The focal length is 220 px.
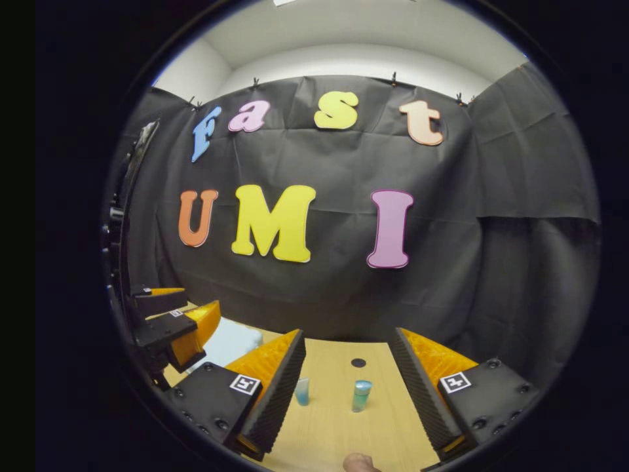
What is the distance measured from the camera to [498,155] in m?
0.51

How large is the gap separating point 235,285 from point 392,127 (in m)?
1.03

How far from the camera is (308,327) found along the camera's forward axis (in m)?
0.76

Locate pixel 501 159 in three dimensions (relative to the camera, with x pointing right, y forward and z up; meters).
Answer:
(0.733, 0.501, 0.371)

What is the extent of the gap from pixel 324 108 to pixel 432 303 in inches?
42.62

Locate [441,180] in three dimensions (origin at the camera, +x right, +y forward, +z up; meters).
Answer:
(0.495, 0.669, 0.259)

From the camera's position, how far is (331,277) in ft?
2.39

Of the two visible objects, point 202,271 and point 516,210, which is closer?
point 516,210

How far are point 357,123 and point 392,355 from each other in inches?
42.93

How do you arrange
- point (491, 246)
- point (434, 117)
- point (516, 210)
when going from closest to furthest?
point (516, 210) → point (491, 246) → point (434, 117)

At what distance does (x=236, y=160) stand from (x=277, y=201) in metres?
0.35

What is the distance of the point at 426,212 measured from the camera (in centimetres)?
68.0

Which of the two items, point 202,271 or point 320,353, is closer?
point 320,353

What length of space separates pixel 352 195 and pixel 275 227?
1.063 feet

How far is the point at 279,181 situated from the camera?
784 millimetres

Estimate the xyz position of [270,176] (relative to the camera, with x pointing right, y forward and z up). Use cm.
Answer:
(-19.1, 79.5, 27.7)

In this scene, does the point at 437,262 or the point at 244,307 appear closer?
the point at 437,262

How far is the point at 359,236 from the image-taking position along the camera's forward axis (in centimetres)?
71.1

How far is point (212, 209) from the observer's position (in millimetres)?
880

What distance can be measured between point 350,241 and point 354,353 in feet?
1.62

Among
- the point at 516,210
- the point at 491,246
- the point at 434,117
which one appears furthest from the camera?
the point at 434,117

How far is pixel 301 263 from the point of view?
759mm

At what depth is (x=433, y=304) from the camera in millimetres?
674
